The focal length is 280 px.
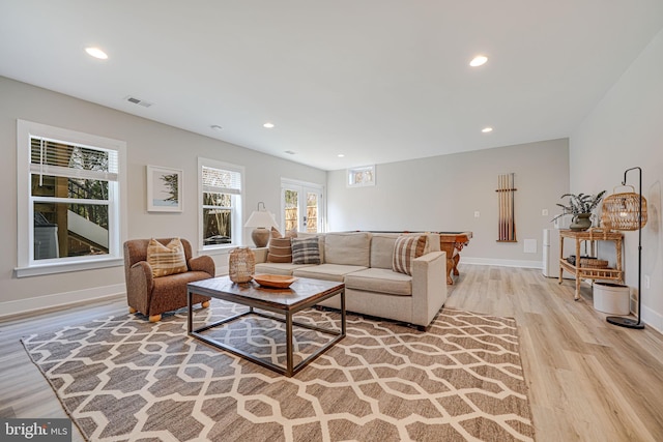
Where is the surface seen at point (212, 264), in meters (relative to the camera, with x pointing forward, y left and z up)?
(3.37, 1.45, -0.53)

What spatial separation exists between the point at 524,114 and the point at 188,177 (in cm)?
545

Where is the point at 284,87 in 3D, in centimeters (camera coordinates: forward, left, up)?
(326, 56, 158)

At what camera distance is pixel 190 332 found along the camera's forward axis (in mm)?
2430

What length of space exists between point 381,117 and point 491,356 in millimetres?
3388

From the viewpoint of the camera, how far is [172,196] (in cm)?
448

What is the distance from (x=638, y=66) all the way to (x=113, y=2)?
465 centimetres

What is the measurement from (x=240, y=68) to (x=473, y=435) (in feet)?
11.2

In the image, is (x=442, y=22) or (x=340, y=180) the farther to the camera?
(x=340, y=180)

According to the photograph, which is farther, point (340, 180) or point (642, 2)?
point (340, 180)

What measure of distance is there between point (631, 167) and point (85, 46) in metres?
5.42

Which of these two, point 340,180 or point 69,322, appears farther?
point 340,180

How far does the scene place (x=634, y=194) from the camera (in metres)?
2.62

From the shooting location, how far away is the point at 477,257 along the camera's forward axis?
6273 mm

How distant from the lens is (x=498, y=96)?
3.52 metres

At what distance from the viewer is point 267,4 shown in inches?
79.7

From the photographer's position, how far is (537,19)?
85.3 inches

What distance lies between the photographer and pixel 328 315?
2926 millimetres

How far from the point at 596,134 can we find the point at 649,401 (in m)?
3.82

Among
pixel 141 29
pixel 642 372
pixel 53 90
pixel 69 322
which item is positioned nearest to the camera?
pixel 642 372

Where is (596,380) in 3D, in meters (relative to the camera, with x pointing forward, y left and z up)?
(1.71, -1.64, -0.99)

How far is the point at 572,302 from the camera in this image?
3.29 m

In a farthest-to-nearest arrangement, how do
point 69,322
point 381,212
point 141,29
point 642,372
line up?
point 381,212 > point 69,322 > point 141,29 > point 642,372
